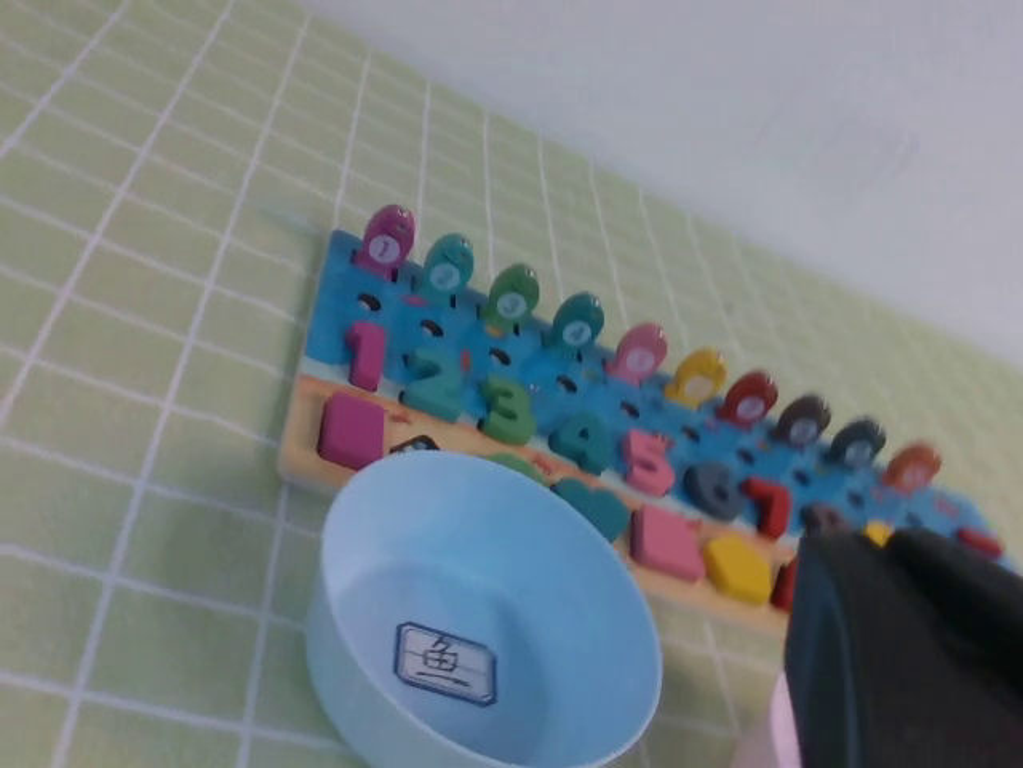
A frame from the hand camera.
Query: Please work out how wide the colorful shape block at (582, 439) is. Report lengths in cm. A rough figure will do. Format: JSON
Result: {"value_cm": 3}
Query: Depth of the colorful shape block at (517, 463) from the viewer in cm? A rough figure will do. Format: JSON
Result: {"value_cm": 42}
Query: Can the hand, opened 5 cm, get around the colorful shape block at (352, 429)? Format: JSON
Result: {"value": true}
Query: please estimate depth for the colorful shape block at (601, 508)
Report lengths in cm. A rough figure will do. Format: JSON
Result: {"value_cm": 42}
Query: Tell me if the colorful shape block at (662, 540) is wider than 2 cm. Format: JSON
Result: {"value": true}
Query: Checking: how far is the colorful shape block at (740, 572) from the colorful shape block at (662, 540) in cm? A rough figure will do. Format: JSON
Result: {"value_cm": 4}
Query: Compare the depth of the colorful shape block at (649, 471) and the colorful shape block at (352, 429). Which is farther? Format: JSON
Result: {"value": "colorful shape block at (649, 471)"}
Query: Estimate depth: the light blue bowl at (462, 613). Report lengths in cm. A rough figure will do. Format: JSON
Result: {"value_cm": 35}
